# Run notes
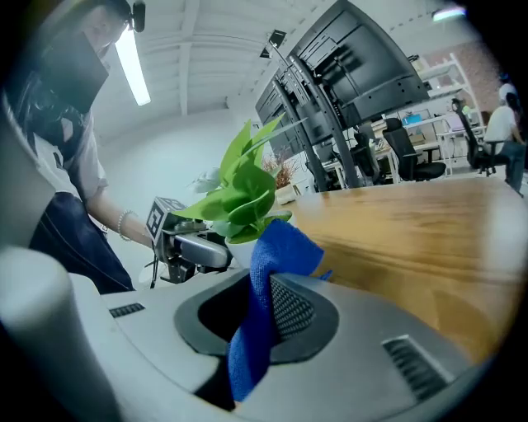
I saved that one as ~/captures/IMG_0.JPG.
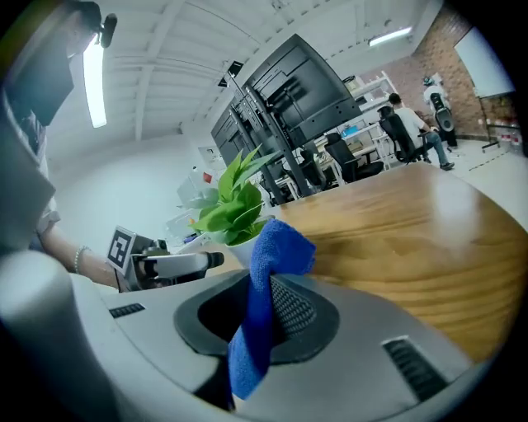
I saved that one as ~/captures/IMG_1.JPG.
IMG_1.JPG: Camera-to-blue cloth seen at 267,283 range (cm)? I'd say 9.5 cm.
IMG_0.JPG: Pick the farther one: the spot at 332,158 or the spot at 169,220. the spot at 332,158
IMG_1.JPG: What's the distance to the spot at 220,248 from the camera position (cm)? Roughly 47.7 cm.
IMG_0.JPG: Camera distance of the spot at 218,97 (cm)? About 184.4 cm from the camera.
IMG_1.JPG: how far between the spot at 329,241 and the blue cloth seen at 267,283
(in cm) Roughly 15.8 cm in a straight line.
